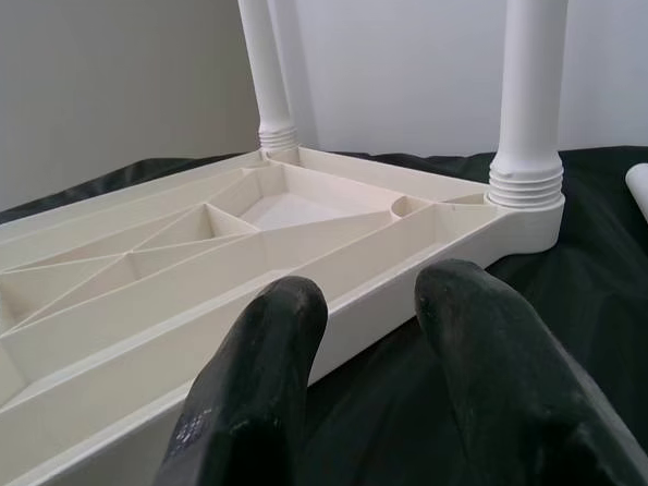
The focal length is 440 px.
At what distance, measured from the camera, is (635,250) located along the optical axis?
259 mm

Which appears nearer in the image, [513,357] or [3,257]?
[513,357]

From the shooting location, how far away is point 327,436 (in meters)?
0.17

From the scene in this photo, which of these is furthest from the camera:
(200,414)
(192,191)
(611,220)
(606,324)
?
(192,191)

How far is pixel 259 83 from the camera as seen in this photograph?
0.46 m

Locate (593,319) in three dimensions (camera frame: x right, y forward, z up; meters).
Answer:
(0.130, 0.209, -0.037)

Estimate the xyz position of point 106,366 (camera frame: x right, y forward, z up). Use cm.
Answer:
(-8.8, 17.8, -5.0)

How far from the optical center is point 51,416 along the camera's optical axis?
6.60 inches

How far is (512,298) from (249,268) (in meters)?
0.22

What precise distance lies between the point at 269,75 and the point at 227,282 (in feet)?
0.87

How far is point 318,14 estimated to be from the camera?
530mm

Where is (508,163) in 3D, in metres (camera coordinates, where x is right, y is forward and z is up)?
(0.104, 0.245, 0.045)

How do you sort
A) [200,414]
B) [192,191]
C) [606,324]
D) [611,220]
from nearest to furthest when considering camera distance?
1. [200,414]
2. [606,324]
3. [611,220]
4. [192,191]

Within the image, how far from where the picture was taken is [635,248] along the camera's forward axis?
0.26 m

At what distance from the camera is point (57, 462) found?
15.4cm

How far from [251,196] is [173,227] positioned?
125 mm

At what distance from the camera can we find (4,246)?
30.9cm

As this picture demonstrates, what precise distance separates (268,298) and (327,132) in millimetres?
527

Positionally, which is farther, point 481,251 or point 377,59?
point 377,59

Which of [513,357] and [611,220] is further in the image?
[611,220]

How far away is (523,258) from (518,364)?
0.724 ft

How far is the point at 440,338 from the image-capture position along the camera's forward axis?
8.5 cm

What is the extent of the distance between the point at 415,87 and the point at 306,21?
16.5 cm
